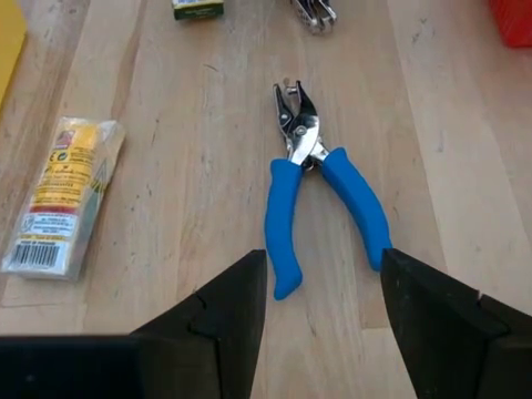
1. If the blue-handled plier were moved slightly rightward in the frame, would it get farther from the yellow packet @ (47, 248) in the image?
yes
2. Printing this photo line by line beginning at the top, would the yellow packet @ (47, 248) start printing later than the blue-handled plier?
yes
3. With scissors working up from the picture's bottom, which of the blue-handled plier or the yellow packet @ (47, 248) do they reach first?
the yellow packet
4. To make the yellow packet @ (47, 248) bump the blue-handled plier by a sideways shove, should the shove go rightward or leftward, as the camera sees it?
rightward
